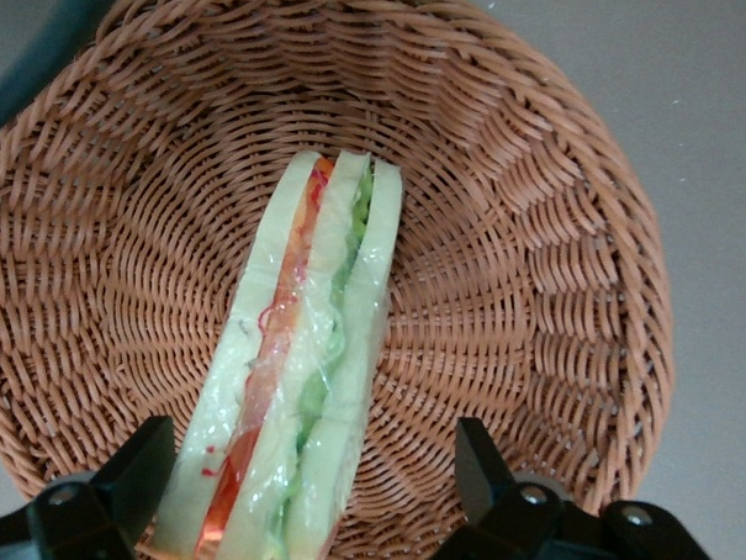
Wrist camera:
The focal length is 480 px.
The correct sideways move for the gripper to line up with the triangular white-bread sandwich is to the left.
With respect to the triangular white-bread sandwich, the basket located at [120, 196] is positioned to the left in the frame.
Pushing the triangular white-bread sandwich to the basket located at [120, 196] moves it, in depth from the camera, farther
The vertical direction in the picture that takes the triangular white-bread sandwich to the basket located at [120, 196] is up.
